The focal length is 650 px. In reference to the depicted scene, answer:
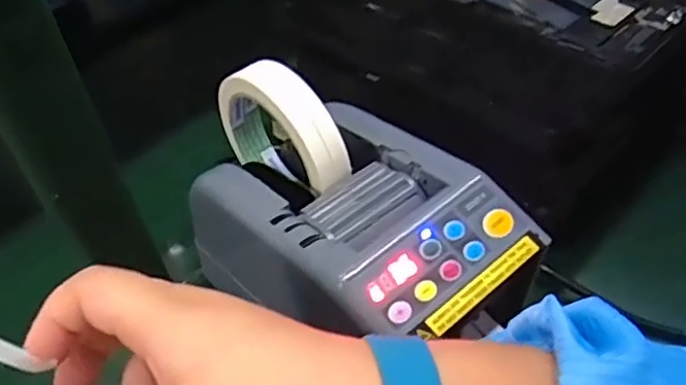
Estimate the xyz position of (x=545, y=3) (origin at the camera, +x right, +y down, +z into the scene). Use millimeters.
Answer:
(126, -117, 414)

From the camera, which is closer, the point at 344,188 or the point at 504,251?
the point at 504,251

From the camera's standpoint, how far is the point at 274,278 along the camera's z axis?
0.351m

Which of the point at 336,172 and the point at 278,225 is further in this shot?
the point at 336,172

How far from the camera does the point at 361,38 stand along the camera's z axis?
0.477 metres

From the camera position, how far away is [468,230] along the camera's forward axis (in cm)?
31.9

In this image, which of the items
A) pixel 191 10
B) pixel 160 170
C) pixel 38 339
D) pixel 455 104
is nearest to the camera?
pixel 38 339

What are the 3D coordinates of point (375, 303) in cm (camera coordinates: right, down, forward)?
(1.5, 5.1, 29.3)

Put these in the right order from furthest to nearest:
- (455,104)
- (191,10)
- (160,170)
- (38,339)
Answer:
(191,10) > (160,170) > (455,104) > (38,339)

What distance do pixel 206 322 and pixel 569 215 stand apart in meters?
0.305

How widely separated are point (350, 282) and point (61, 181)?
174 mm

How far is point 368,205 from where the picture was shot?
344 millimetres

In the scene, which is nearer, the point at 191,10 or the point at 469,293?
the point at 469,293

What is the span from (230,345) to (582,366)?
0.372 feet

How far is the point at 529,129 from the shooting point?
1.379ft

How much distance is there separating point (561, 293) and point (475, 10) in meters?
0.196

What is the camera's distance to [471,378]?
0.212 metres

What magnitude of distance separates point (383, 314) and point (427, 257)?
3.7 centimetres

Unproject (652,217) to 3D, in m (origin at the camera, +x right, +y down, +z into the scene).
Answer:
(0.235, 0.020, 0.494)

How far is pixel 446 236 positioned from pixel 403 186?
0.163 feet

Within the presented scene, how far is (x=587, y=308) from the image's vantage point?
249mm

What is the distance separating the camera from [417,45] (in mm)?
449

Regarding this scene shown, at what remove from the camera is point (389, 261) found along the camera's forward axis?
30.5 centimetres
